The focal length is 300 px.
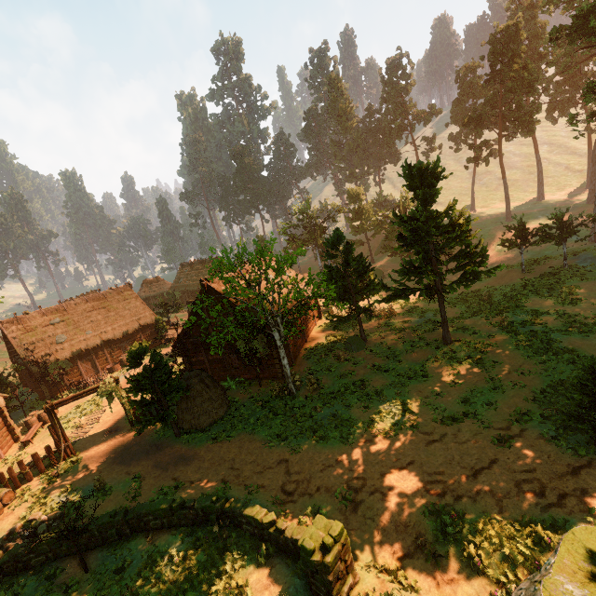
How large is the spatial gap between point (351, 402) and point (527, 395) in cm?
840

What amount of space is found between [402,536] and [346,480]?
279 cm

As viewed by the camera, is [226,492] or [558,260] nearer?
[226,492]

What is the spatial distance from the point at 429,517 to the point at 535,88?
169ft

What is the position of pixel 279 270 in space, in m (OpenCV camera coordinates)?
(-0.96, -1.46, 15.82)

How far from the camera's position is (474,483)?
35.6ft

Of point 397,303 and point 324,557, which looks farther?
point 397,303

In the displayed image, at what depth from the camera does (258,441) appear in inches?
626

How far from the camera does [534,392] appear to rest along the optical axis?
45.7 feet

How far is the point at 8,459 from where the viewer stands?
1931 centimetres

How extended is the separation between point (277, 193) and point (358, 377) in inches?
2706

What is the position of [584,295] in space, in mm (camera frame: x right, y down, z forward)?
(20120, -164, 20938)

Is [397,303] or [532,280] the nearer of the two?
[532,280]

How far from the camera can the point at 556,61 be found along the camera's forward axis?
3800 centimetres

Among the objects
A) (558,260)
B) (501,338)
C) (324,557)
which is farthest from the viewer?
(558,260)

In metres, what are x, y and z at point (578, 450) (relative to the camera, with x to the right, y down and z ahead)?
(10.16, 5.51, 10.78)

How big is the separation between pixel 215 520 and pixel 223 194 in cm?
7798

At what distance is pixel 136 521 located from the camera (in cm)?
1204

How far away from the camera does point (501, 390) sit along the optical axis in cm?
1450

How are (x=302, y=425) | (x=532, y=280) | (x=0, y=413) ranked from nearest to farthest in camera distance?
(x=302, y=425) → (x=0, y=413) → (x=532, y=280)

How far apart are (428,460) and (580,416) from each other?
18.9 ft

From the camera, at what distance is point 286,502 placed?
1246cm

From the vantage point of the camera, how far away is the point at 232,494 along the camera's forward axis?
13016mm
